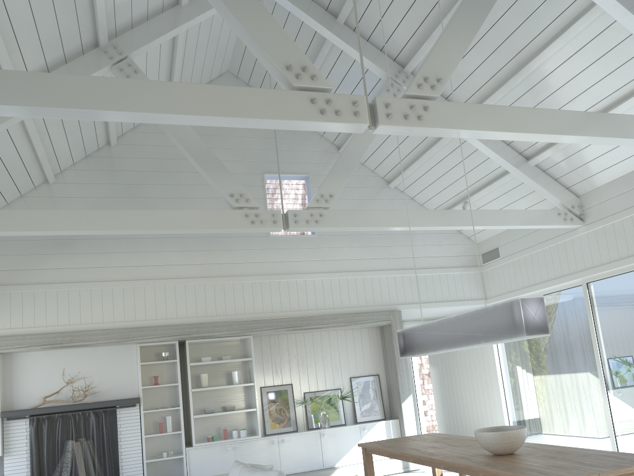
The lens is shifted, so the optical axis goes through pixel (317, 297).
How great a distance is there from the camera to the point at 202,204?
26.0ft

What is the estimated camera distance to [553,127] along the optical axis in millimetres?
4109

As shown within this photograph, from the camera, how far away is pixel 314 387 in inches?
328

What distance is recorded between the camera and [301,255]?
27.1ft

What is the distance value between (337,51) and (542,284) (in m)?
4.29

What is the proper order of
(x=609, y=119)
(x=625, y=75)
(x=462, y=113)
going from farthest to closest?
(x=625, y=75) > (x=609, y=119) > (x=462, y=113)

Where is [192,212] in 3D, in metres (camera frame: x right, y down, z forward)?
(-1.26, -0.86, 5.52)

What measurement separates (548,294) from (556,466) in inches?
193

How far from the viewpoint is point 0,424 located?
6.63 meters

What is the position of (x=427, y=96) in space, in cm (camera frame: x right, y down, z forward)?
(78, -141, 383)

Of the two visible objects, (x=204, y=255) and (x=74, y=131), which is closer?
(x=74, y=131)

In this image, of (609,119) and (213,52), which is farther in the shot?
(213,52)

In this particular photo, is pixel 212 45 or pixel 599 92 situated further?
pixel 212 45

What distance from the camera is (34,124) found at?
19.7 ft

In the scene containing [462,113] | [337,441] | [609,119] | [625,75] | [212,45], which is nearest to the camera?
[462,113]

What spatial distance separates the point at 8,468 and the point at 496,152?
718 cm

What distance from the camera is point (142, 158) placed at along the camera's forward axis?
7788 mm

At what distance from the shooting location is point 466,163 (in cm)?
765

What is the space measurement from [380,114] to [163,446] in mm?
5708

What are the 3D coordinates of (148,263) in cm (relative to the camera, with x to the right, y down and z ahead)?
(-233, -48, 755)

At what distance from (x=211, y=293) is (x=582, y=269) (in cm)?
503

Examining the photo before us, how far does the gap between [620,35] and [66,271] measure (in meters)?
6.81

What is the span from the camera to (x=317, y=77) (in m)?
3.56
